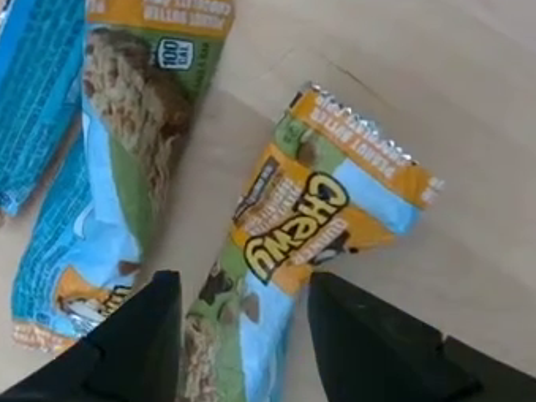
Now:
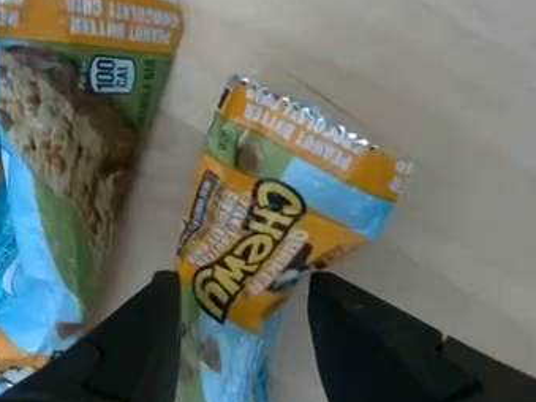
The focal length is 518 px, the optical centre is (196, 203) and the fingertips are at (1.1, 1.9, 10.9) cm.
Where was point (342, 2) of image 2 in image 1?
out of view
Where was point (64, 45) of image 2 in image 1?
[137, 28]
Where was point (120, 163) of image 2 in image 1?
[177, 129]
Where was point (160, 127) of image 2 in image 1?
[211, 99]
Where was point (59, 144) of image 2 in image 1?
[130, 110]
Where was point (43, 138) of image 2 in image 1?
[118, 104]
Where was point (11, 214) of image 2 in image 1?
[88, 167]
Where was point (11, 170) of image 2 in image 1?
[90, 130]
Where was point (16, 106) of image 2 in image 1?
[99, 78]
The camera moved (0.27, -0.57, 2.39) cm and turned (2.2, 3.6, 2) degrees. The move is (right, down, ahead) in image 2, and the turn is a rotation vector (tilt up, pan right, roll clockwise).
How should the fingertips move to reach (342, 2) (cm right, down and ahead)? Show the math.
Match in image 1: out of view, so can't triangulate
Depth by eye ≈ 11.0 cm
Right of the camera = (x - centre x) · depth / focal length = (342 - 196) · 11.0 / 518 = 3.1 cm
Down from the camera = (y - centre y) · depth / focal length = (2 - 203) · 11.0 / 518 = -4.3 cm
Offset = (right, down, depth) - fingertips = (3.1, -4.3, 11.0) - (1.1, 1.9, 10.9) = (2.0, -6.2, 0.1) cm
If I closed now, would that point be between the fingertips? no
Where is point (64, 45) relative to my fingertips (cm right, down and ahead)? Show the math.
Match in image 1: (137, 28)
Lens distortion: small
Without the rotation = (137, 28) rotated by (-2.2, -3.6, -2) degrees = (99, 51)
Disparity in x = 99 - 64 = 35 px
Pixels from centre = 99 - 196 = -97 px
Depth = (focal length · move right - pixels from centre · move ahead) / disparity = (518 · 0.27 - (-97) · 2.39) / 35 = (139.86 - (-231.83)) / 35 = 371.69 / 35 = 10.6 cm
Right of the camera = (x - centre x) · depth / focal length = (64 - 196) · 10.6 / 518 = -2.7 cm
Down from the camera = (y - centre y) · depth / focal length = (45 - 203) · 10.6 / 518 = -3.2 cm
Offset = (right, down, depth) - fingertips = (-2.7, -3.2, 10.6) - (1.1, 1.9, 10.9) = (-3.8, -5.1, -0.3) cm
If I closed now, would that point be between the fingertips? no
